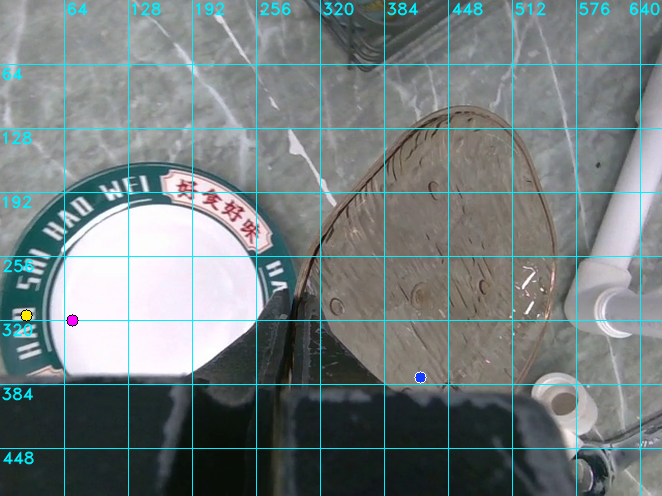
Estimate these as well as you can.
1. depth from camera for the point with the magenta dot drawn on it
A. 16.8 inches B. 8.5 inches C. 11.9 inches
C.
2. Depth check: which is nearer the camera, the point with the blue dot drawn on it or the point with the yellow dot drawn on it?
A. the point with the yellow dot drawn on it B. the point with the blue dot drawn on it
B.
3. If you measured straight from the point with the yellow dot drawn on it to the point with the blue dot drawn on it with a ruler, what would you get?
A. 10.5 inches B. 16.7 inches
A.
